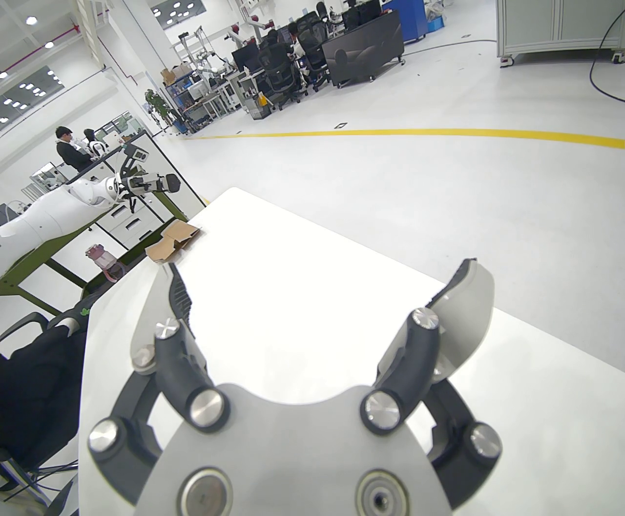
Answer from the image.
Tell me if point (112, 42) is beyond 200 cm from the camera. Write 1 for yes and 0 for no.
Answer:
1
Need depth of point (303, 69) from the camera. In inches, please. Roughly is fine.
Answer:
147 in
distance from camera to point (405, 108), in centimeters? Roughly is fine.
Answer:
221 cm
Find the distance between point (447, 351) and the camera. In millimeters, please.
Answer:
75 mm
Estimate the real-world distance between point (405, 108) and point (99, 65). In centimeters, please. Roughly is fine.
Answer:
706 cm
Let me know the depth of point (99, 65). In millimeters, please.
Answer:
5018 mm
